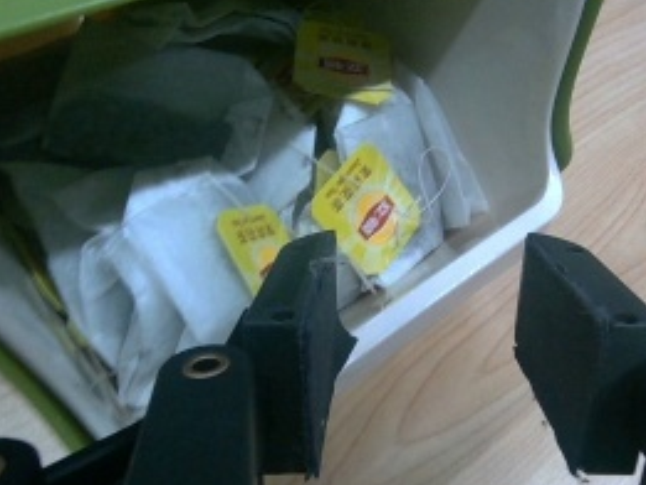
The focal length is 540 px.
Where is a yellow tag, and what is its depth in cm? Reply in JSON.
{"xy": [365, 206], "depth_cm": 15.5}
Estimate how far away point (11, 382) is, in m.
0.081
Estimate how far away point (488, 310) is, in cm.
20.2
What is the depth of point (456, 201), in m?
0.174
